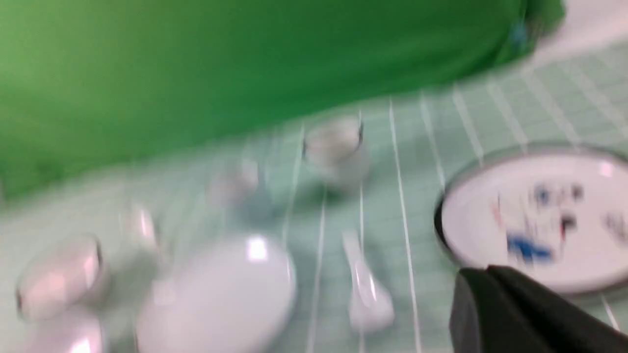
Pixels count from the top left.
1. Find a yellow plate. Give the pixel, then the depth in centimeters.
Yellow plate not found.
2. Which one's nearer, the point at <163, 30> or the cartoon plate?
The cartoon plate.
3. Guess how far the point at <354, 337> is from the lens.
About 38.8 centimeters.
4. Which object, the point at <340, 289> or the point at <140, 237>, has more distance to the camera?
The point at <140, 237>.
